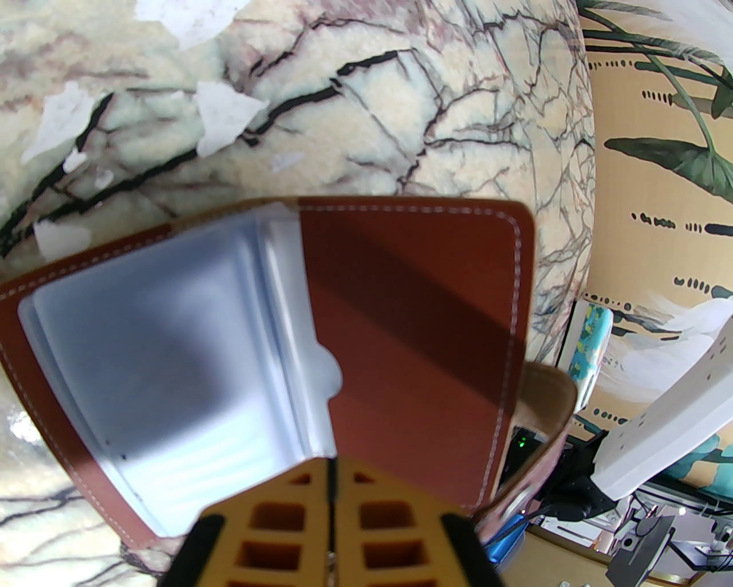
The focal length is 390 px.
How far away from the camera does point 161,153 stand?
3.49 inches

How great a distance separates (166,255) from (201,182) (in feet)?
0.083

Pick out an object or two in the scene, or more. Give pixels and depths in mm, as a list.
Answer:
- card holder (412, 321): 89 mm

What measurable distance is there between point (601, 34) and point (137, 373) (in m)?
0.653

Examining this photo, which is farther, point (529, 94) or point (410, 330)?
point (529, 94)

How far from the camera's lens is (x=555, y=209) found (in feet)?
0.959

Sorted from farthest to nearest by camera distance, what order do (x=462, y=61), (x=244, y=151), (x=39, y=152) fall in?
(x=462, y=61), (x=244, y=151), (x=39, y=152)

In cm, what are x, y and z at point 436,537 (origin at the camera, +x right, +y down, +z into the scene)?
(1.8, 4.4, 5.3)

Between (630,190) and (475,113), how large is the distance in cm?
44.0

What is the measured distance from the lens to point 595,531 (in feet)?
9.182

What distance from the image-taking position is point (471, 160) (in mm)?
181

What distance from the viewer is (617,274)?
0.471m

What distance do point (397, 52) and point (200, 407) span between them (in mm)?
147

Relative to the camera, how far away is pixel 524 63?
0.212m

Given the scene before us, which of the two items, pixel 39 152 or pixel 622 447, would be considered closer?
pixel 39 152

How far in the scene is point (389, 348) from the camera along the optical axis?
3.72 inches

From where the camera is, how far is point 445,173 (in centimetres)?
16.9

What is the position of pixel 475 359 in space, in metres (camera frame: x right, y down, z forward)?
(0.034, 0.018, 0.084)
